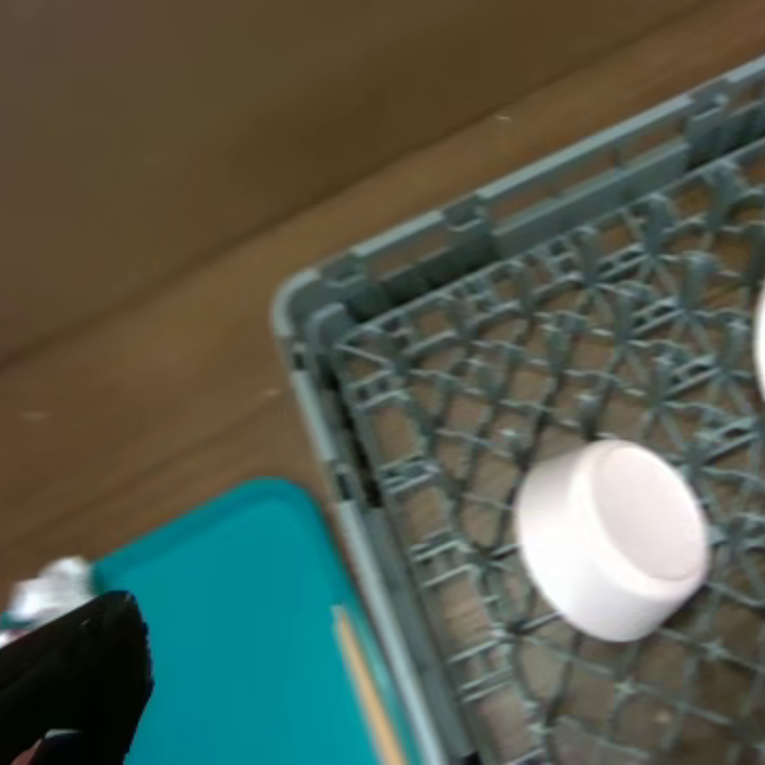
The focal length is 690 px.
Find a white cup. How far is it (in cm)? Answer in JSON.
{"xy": [613, 538], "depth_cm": 36.8}
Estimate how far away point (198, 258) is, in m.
0.63
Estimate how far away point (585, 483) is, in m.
0.38
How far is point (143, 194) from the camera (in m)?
0.54
